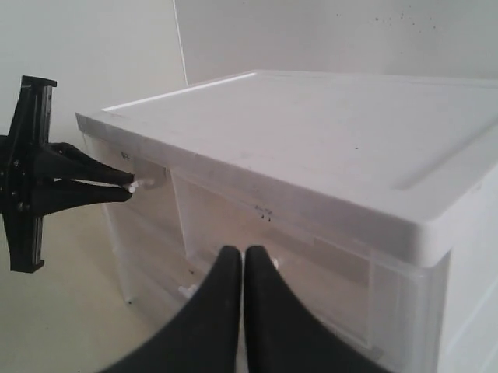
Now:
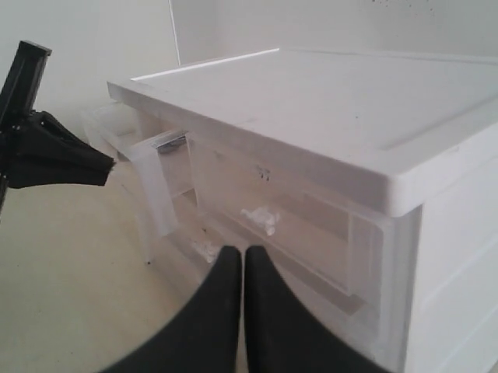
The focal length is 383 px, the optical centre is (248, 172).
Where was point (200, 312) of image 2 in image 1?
on the gripper
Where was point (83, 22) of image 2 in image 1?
[92, 42]
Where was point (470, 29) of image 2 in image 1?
[473, 48]
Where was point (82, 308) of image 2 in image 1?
[89, 327]
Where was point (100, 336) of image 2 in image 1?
[107, 355]
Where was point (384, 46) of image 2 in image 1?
[387, 64]
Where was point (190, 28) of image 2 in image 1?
[196, 47]
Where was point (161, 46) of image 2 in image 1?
[168, 64]
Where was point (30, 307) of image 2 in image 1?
[38, 325]
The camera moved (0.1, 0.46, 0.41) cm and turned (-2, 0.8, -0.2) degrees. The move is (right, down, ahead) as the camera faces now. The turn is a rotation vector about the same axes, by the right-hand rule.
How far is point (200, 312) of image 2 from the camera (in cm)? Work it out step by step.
In image 1: it moves with the camera, so can't triangulate
Depth by eye ~ 7.9 cm
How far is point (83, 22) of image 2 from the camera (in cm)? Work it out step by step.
In image 1: (92, 42)
Lens distortion: small
With the camera's turn undone = (92, 42) rotated by (2, -0.8, 0.2) degrees = (84, 26)
Shift in y = 26 - 22 = 4 px, too small to triangulate
Depth by eye ~ 78.1 cm
